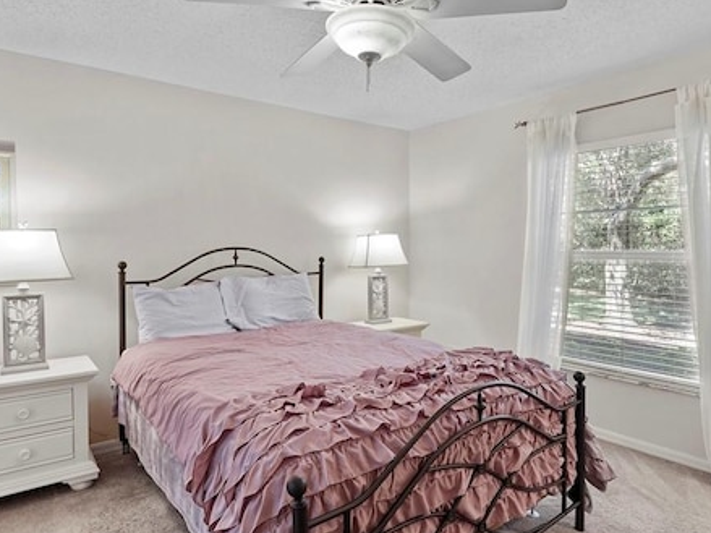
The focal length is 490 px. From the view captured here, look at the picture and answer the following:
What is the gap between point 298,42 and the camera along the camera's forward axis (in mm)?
2839

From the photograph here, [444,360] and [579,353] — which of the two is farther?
[579,353]

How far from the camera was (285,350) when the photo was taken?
277 cm

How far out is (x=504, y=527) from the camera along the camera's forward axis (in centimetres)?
239

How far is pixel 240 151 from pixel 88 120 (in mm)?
1095

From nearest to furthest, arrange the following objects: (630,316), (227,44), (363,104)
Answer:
1. (227,44)
2. (630,316)
3. (363,104)

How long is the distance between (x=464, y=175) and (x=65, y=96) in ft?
10.5

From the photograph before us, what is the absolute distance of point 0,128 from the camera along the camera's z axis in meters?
2.92

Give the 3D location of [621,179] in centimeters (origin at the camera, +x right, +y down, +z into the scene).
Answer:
(185, -61, 341)

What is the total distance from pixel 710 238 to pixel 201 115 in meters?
3.49

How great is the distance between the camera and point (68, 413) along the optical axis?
9.04 feet

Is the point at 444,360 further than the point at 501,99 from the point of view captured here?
No

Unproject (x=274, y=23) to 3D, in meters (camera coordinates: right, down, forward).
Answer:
(-0.44, -1.31, 2.60)

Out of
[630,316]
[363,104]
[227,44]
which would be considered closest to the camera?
[227,44]

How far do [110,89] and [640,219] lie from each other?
3.71 meters

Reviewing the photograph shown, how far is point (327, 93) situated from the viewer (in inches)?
149

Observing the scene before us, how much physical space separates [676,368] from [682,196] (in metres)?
1.09

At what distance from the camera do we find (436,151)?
4.77m

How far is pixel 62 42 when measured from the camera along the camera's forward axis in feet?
9.25

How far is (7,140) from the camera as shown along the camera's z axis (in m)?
2.94

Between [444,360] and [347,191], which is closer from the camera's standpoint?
[444,360]

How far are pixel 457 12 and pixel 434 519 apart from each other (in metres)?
1.86

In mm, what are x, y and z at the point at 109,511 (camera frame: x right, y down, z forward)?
(-1269, 1256, 2566)
